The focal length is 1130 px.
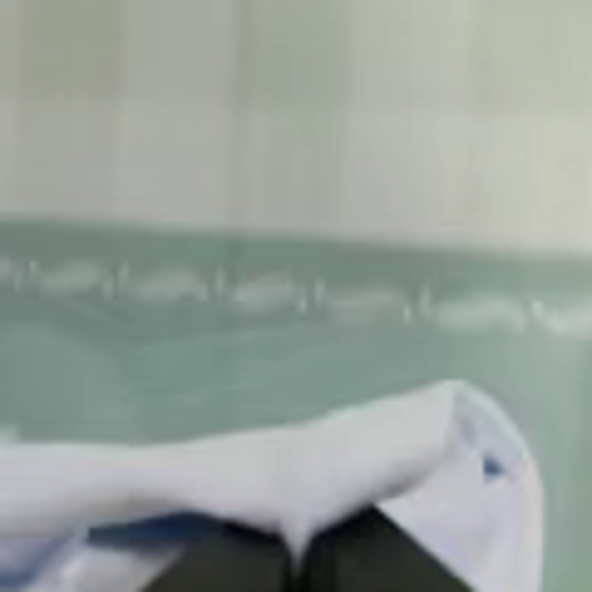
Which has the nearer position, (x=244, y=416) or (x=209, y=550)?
(x=209, y=550)

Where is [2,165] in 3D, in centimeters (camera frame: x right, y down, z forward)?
(-10.4, -4.6, 40.0)

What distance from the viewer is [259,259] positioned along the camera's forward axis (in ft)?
1.233

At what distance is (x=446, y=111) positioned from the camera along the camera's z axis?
0.357m

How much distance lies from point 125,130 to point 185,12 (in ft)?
0.147

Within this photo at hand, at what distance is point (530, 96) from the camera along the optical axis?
0.350 metres

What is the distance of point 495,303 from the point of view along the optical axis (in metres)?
0.354

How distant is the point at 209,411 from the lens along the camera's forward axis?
0.383m

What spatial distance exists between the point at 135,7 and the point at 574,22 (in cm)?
14.5

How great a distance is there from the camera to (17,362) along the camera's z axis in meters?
0.402

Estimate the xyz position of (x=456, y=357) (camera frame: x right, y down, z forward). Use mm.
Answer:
(51, 20, 358)

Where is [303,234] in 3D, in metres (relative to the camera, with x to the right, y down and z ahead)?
(0.002, -0.020, 0.371)

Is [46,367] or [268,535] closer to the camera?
[268,535]

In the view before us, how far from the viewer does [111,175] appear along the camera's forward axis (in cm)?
38.9

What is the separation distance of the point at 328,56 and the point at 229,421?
12.6cm

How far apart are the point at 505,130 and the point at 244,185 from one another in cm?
8.7

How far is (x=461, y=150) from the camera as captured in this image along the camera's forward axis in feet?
1.167

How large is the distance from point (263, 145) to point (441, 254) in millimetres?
69

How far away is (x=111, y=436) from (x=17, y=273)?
2.64 inches

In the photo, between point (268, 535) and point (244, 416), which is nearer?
point (268, 535)

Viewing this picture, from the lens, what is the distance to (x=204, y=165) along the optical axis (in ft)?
1.245
